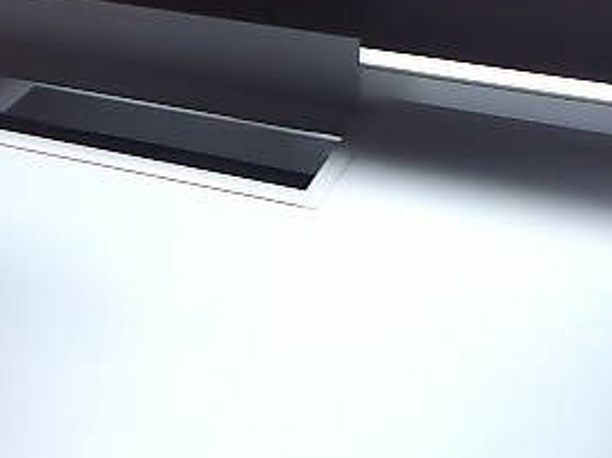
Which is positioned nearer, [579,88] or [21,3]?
[579,88]

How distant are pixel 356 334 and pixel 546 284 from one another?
0.365ft

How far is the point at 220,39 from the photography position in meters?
0.730

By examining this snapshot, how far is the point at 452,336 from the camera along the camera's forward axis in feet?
1.793

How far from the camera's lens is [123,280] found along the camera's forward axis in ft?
2.009

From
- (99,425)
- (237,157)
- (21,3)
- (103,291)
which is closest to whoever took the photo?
(99,425)

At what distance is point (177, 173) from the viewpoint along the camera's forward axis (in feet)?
2.237

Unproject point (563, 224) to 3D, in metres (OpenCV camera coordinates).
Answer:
(0.155, -0.002, 0.601)

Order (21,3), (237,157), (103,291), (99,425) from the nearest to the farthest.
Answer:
(99,425) → (103,291) → (237,157) → (21,3)

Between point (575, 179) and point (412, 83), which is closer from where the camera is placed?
point (575, 179)

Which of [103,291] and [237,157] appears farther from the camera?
[237,157]

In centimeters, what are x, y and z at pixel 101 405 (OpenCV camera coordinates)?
(-10.4, 9.0, 54.3)

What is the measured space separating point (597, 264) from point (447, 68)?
20.8cm

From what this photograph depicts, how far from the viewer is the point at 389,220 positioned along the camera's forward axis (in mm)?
624

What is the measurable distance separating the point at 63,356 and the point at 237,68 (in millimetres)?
262

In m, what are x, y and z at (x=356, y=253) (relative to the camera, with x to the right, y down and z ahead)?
(0.030, 0.015, 0.605)

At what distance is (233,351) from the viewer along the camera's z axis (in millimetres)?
558

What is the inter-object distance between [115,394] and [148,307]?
0.062 meters

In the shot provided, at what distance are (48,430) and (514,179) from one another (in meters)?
0.310

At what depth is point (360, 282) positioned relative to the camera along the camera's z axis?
586 millimetres

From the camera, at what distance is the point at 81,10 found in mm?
766

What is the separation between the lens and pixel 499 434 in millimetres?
495

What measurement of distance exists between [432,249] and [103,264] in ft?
0.646
